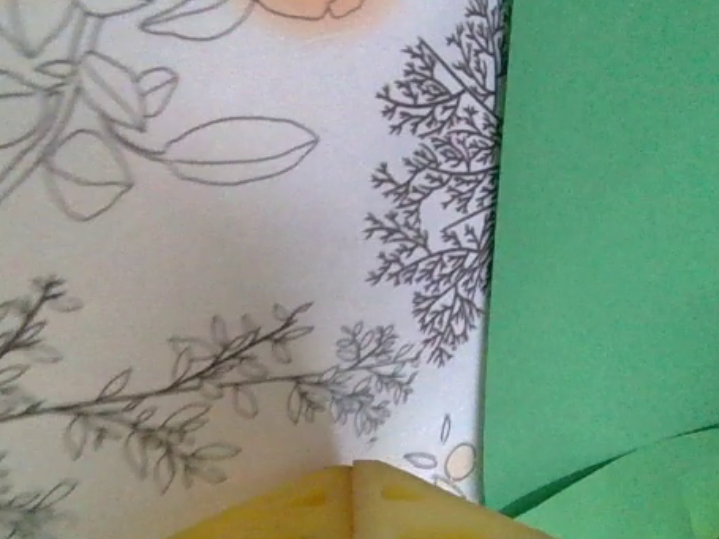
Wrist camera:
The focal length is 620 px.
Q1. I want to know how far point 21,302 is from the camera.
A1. 6.7 cm

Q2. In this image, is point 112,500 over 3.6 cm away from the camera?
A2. yes

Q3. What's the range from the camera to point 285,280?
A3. 8.5 cm

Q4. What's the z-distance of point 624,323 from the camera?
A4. 12.9 cm

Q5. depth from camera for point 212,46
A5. 7.3 cm

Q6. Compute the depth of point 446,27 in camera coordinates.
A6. 9.1 cm

